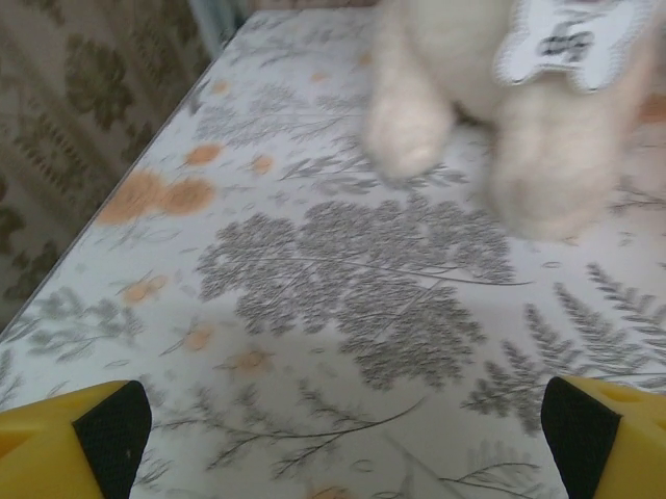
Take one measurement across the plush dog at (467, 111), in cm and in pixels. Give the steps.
True size ≈ 12.1 cm
Edges: (372, 98), (629, 134)
Size in the image = √((629 - 372)² + (134 - 98)²) = 260 px
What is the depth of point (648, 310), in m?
0.166
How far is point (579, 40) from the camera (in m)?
0.145
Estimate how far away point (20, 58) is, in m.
0.260
